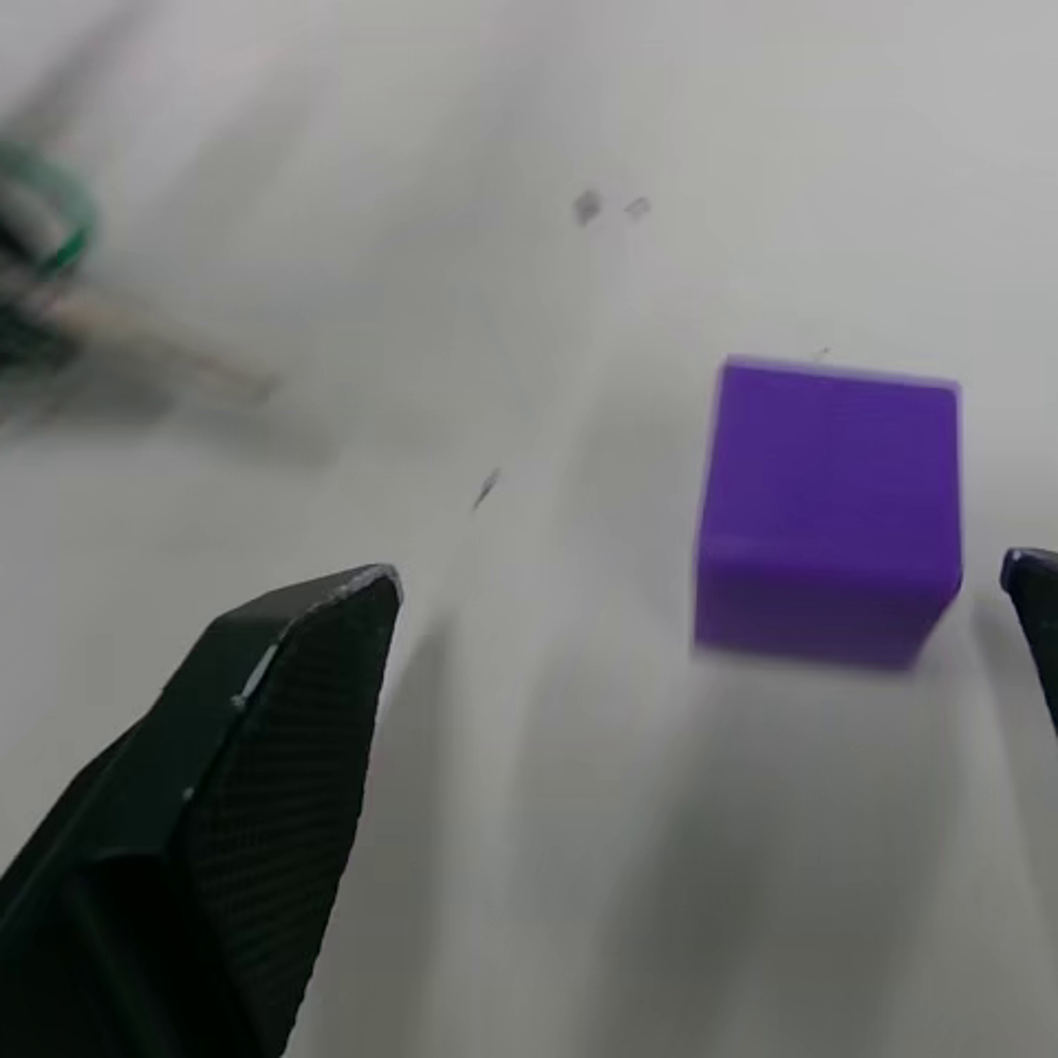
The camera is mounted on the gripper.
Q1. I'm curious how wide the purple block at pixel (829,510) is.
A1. In reality, the purple block at pixel (829,510) is 1.1 inches wide.

